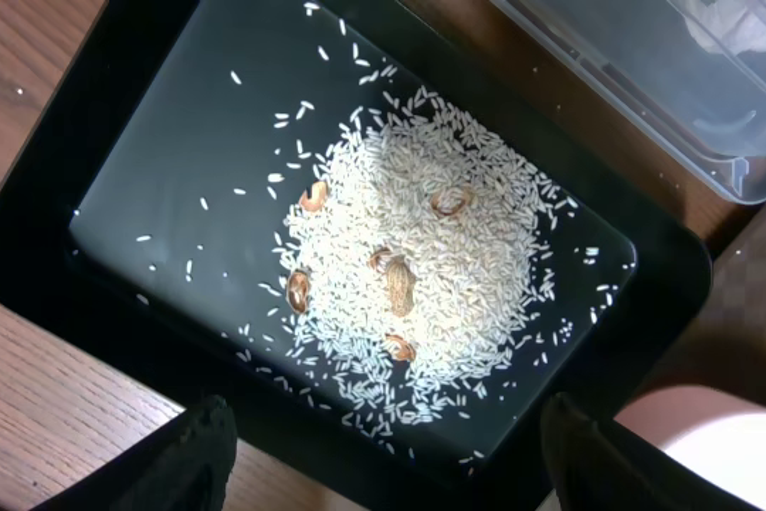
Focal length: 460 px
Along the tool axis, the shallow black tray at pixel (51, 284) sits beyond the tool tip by 0.107 metres.
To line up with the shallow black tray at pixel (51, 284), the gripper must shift left.
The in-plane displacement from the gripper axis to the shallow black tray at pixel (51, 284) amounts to 0.149 metres to the left and 0.030 metres down.
